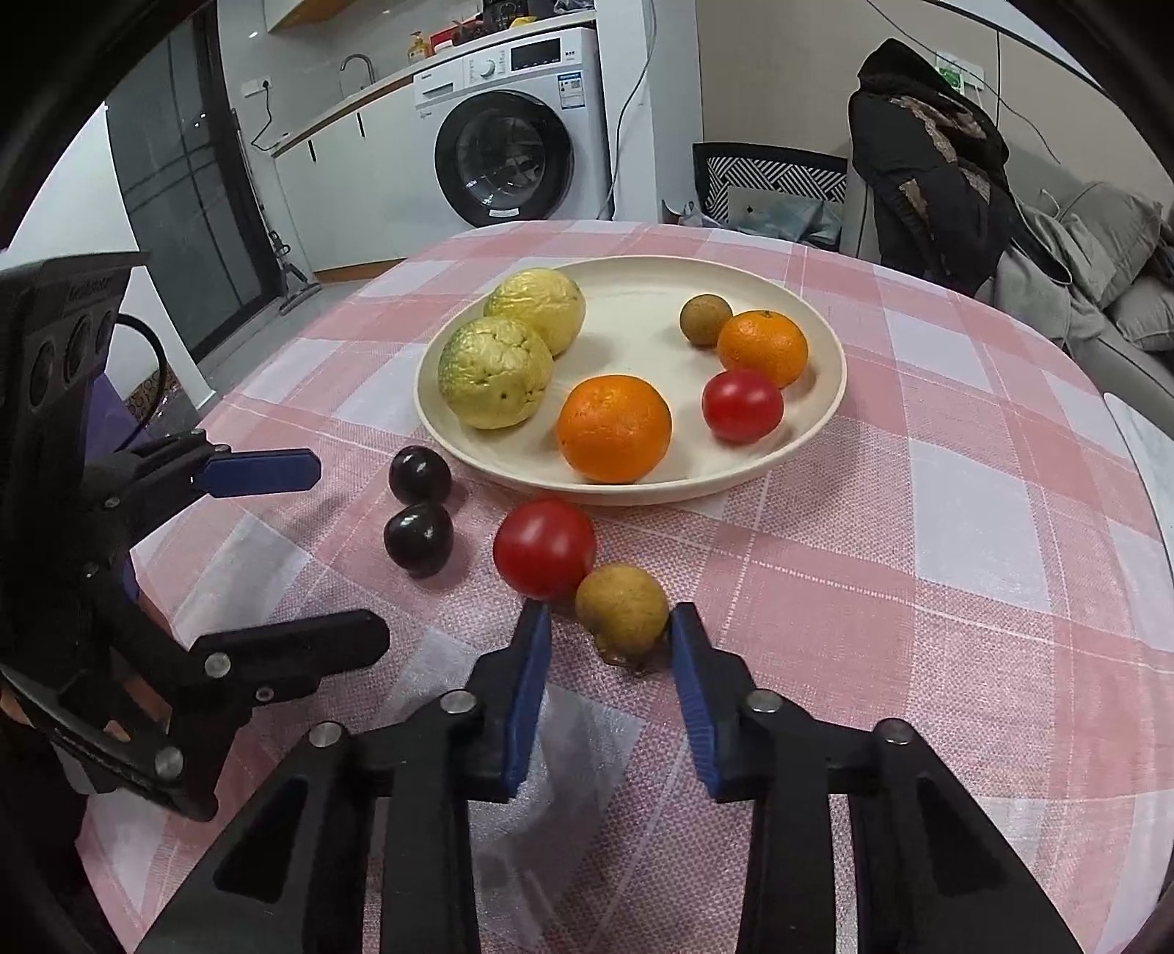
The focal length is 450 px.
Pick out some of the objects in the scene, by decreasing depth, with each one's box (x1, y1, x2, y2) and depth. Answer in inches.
cream oval plate: [415, 256, 847, 506]; 9.2 in
orange citrus fruit: [716, 310, 809, 388]; 6.7 in
red cherry tomato: [701, 370, 784, 444]; 6.1 in
black cherry tomato: [389, 445, 453, 505]; 6.1 in
orange citrus fruit: [555, 374, 672, 484]; 5.7 in
black cherry tomato: [384, 501, 454, 578]; 5.4 in
red cherry tomato: [493, 498, 597, 601]; 4.9 in

